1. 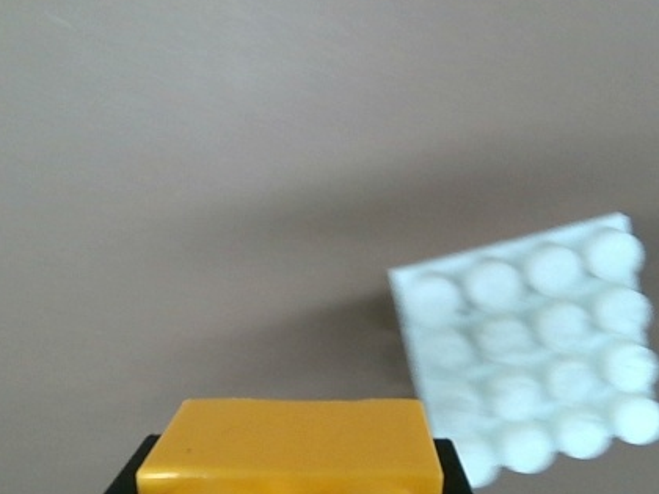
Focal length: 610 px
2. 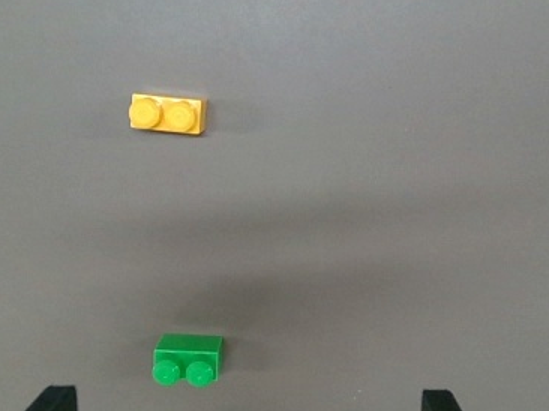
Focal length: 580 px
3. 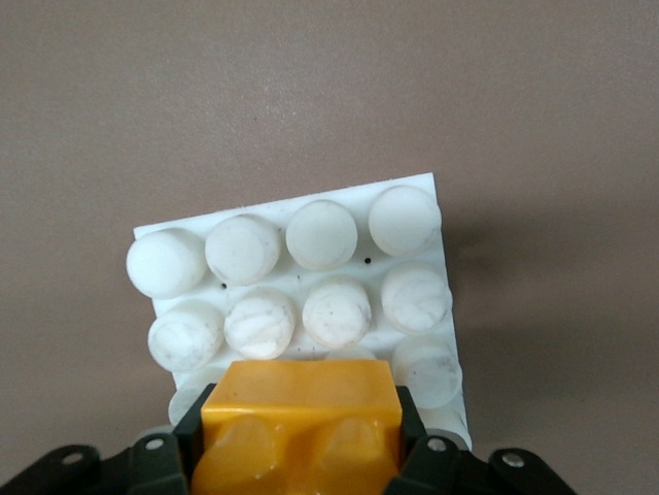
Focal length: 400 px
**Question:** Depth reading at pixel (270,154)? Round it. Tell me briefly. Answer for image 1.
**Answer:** 31 centimetres from the camera.

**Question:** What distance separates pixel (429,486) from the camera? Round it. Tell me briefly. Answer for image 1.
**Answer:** Roughly 12 centimetres from the viewpoint.

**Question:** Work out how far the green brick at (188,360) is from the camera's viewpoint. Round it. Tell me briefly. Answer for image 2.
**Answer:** About 57 centimetres from the camera.

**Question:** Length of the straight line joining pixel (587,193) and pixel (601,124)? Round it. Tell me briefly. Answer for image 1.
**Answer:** About 4 centimetres.

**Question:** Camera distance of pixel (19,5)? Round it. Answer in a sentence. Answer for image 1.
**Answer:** The camera is 29 centimetres from pixel (19,5).

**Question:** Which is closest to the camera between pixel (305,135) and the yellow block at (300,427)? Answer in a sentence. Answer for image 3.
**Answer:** It's the yellow block at (300,427).

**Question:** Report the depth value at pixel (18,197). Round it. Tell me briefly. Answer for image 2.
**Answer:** Approximately 58 centimetres.

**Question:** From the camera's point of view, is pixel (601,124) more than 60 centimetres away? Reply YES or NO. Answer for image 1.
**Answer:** NO

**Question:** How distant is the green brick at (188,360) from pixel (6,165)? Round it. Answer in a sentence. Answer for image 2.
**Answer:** My estimate is 26 centimetres.

